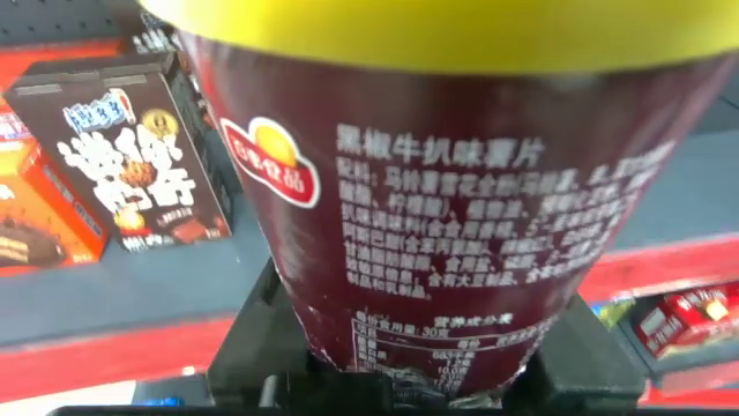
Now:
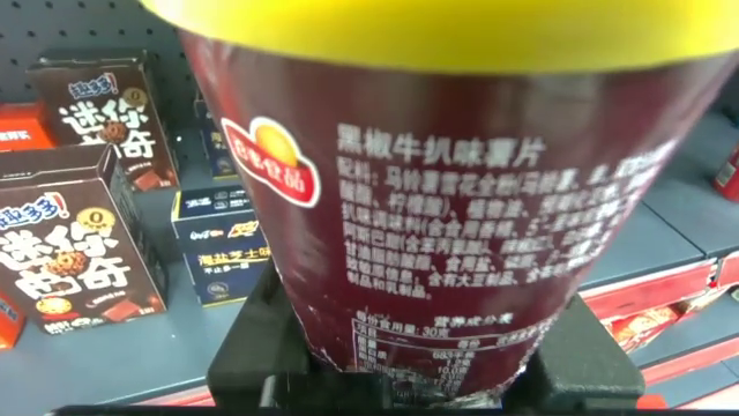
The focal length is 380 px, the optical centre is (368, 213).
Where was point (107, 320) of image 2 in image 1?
[178, 241]
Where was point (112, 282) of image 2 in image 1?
[180, 199]
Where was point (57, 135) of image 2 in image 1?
hidden
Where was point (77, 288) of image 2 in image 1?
[149, 203]
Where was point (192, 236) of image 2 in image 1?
hidden
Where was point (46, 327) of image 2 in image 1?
[125, 243]
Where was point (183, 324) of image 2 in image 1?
[247, 250]
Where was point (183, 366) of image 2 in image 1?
[246, 289]
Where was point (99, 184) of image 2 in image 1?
[161, 82]
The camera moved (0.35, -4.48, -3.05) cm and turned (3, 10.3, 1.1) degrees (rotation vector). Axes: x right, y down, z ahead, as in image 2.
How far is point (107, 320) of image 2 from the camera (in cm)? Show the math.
Same point in image 1: (178, 241)
Lens distortion: small
With the camera's turn undone = (178, 241) rotated by (-3, -10.3, -1.1) degrees = (82, 270)
Shift in y = 270 - 320 = -50 px
Pixels from centre = 270 - 213 = 57 px
Depth = (focal length × move down - pixels from centre × move ahead) / shift = (380 × (-4.48) - 57 × (-3.05)) / (-50) = (-1702.4 - (-173.85)) / (-50) = -1528.55 / (-50) = 30.6 cm
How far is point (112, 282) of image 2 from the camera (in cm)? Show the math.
Same point in image 1: (180, 199)
Lens distortion: small
With the camera's turn undone = (180, 199) rotated by (-3, -10.3, -1.1) degrees = (86, 223)
Shift in y = 223 - 282 = -59 px
Pixels from centre = 223 - 213 = 10 px
Depth = (focal length × move down - pixels from centre × move ahead) / shift = (380 × (-4.48) - 10 × (-3.05)) / (-59) = (-1702.4 - (-30.5)) / (-59) = -1671.9 / (-59) = 28.3 cm
